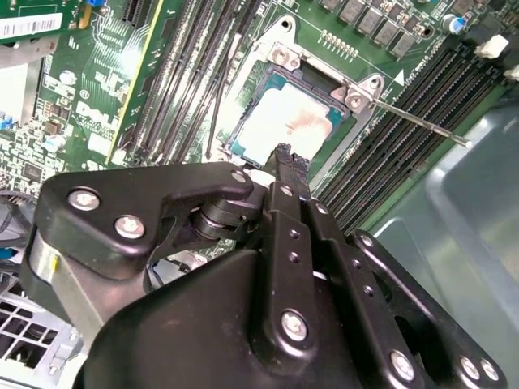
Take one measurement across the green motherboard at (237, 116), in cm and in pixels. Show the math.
Real size ≈ 26.1 cm
Opposite edges: (33, 116), (480, 116)
Apparent size = 480 - 33 = 447 px
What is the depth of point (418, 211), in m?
0.19
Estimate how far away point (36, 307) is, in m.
0.24
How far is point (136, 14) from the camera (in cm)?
15.1
